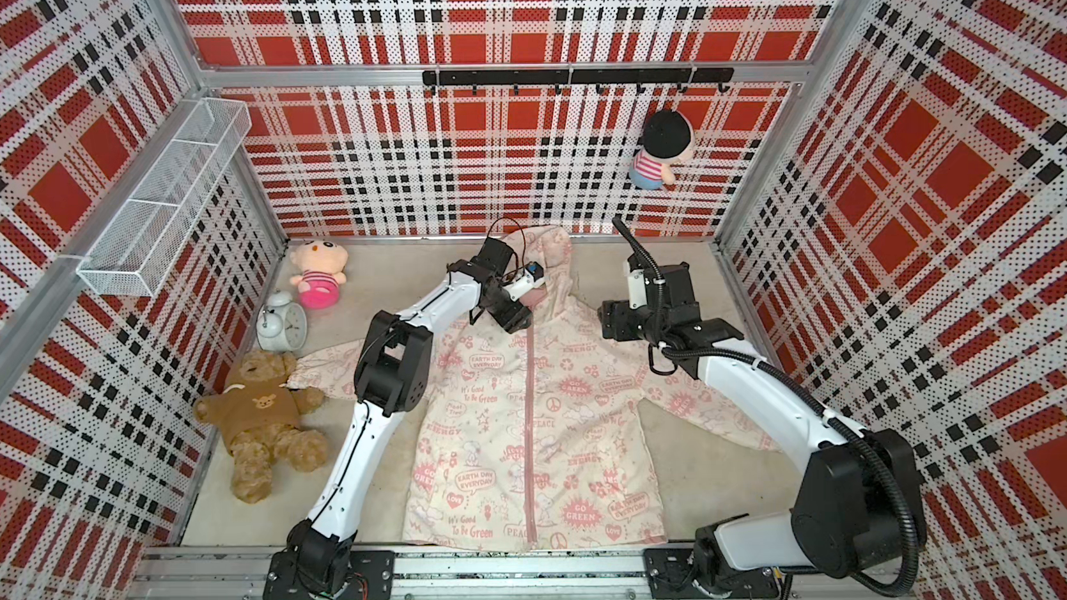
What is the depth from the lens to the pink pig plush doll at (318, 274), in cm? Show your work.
True size ≈ 16.4 cm
Edge pixels: (318, 240), (318, 309)
Size in pixels = 309 - 240 = 69 px
Focal length ≈ 470 px
Depth = focal length × true size / size in pixels = 470 × 16.4 / 69 = 111.7 cm
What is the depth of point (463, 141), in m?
1.07
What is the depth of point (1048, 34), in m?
0.55
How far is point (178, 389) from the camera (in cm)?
87.3
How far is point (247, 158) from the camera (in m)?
1.07
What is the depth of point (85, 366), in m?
0.67
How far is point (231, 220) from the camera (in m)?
1.07
